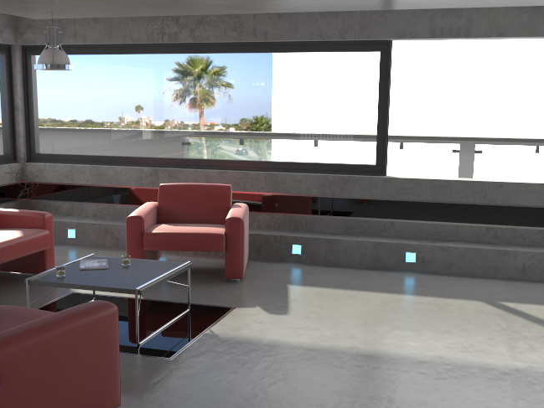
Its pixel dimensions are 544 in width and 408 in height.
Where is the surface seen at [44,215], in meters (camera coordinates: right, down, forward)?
(-2.27, 0.12, 7.37)

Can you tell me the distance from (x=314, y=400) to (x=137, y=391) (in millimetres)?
1106

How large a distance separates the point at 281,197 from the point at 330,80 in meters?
1.45

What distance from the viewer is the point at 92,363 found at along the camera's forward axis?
396cm

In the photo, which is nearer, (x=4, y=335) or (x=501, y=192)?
(x=4, y=335)

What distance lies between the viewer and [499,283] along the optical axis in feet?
24.7

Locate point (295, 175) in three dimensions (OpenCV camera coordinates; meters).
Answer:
(0.27, -0.33, 8.66)

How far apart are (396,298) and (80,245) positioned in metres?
4.20

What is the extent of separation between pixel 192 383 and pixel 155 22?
5.40 meters

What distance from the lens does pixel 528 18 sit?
306 inches

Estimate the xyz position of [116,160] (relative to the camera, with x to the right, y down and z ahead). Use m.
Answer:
(-1.97, -0.55, 9.42)

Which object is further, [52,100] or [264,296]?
[52,100]

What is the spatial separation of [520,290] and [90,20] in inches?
231

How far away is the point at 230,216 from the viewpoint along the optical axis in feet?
24.1

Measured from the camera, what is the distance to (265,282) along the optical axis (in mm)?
7419

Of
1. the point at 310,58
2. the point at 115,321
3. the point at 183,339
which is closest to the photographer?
the point at 115,321

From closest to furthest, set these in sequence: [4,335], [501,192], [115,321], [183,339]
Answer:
[4,335], [115,321], [183,339], [501,192]

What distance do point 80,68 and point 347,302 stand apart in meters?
4.89

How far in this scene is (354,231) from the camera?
28.1 feet

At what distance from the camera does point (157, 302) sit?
6.65 meters

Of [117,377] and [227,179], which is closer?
[117,377]

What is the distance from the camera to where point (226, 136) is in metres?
9.03

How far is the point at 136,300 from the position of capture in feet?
17.7
